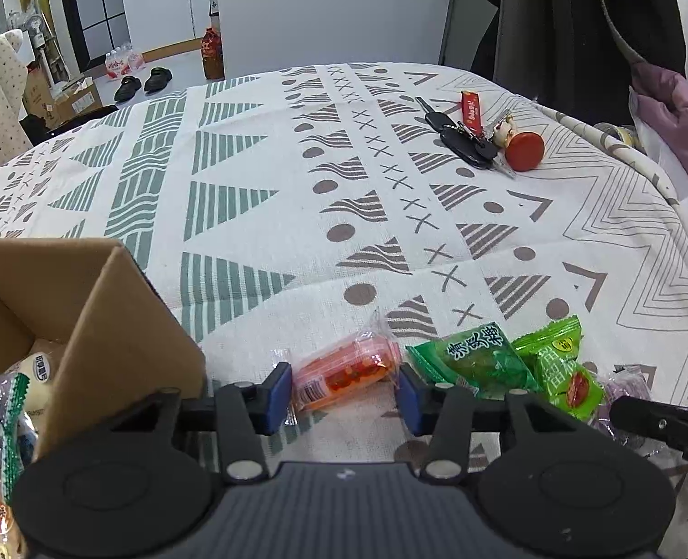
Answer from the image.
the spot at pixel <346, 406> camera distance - 0.157 m
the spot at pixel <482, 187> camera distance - 0.258 m
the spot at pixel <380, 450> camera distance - 0.144 m
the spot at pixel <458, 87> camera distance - 0.369 m
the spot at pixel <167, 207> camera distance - 0.242 m
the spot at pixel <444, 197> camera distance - 0.248 m
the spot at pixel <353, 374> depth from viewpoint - 0.136 m
